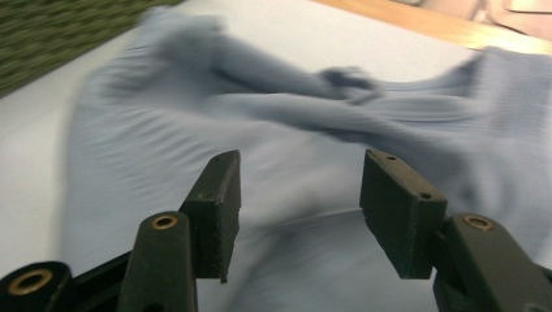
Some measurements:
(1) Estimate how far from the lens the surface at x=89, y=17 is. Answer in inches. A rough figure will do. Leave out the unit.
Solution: 12
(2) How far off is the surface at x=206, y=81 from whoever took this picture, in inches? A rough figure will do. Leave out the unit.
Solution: 10
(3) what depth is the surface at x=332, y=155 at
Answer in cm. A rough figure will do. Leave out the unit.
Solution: 21
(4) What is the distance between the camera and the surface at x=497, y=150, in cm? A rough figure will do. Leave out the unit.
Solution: 21
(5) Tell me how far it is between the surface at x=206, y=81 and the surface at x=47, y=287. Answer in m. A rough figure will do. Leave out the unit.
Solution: 0.23
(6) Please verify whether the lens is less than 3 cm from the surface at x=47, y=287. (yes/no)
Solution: no
